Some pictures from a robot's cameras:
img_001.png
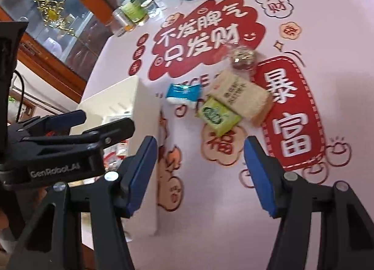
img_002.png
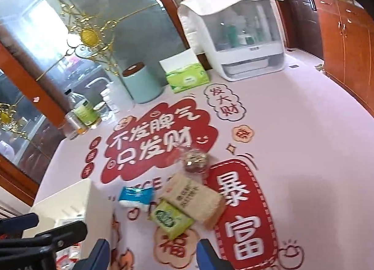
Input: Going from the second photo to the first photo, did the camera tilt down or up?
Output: down
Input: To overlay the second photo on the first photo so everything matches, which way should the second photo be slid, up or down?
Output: up
